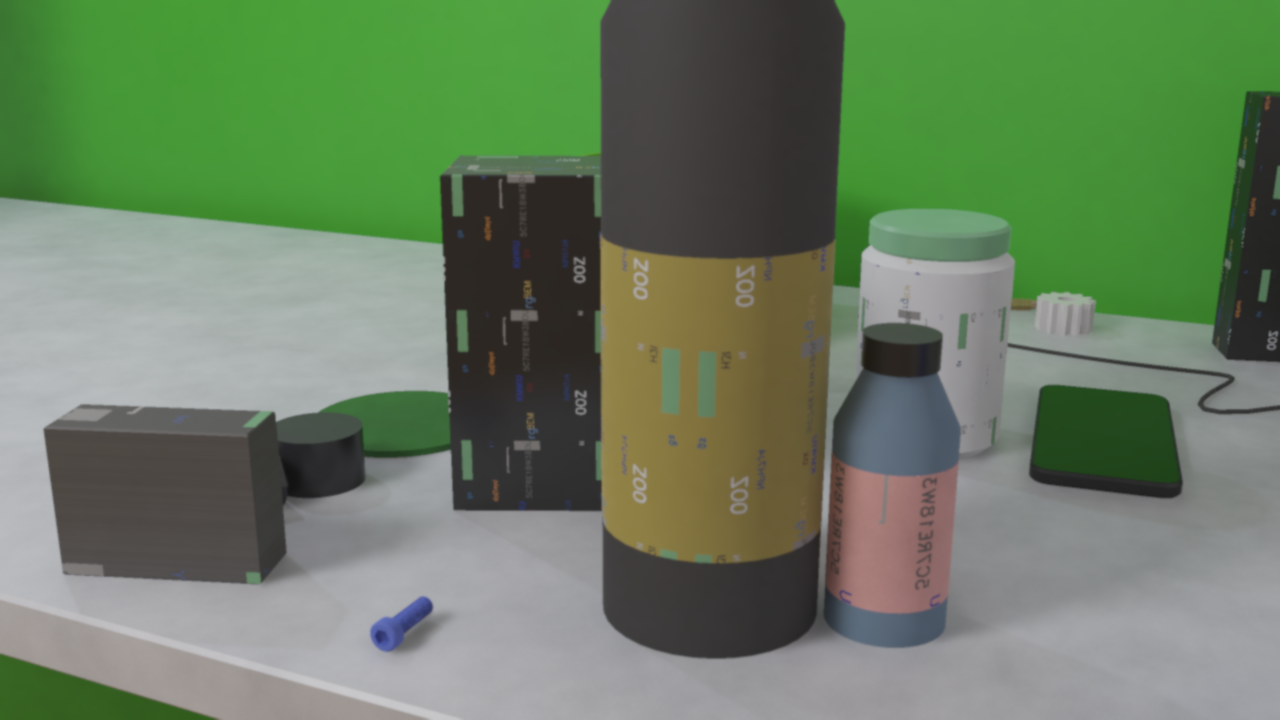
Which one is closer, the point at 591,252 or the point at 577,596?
the point at 577,596

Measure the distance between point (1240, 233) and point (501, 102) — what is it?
64.0 cm

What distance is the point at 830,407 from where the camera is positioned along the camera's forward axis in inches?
30.60

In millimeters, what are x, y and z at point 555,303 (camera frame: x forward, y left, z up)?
(597, 39, 26)

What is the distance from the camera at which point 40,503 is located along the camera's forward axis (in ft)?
2.080

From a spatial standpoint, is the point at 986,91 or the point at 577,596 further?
the point at 986,91

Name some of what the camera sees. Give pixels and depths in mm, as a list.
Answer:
- bottle [892,493]: 485 mm
- box [523,331]: 601 mm

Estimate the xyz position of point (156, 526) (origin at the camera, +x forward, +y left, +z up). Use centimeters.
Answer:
(54.8, 20.3, -7.0)

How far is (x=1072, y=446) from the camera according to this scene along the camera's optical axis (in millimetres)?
692

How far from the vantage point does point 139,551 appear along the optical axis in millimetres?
552

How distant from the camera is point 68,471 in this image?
545mm

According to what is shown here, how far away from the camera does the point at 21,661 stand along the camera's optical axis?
1714 mm

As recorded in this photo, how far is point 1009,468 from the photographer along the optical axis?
2.244ft

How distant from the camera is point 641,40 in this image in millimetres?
439

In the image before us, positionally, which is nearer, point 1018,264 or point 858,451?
point 858,451

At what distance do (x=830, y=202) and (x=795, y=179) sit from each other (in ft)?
0.082

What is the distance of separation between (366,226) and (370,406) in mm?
567

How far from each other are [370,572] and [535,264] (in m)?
0.154
